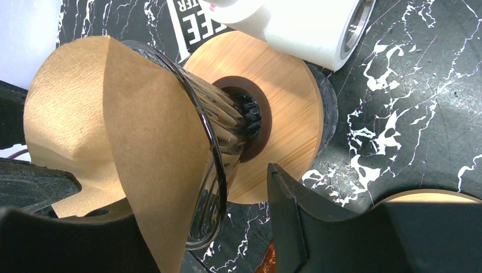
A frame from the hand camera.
Does the tan paper coffee filter at [139, 136] lie closer than 5 centimetres to the tips of the claw?
no
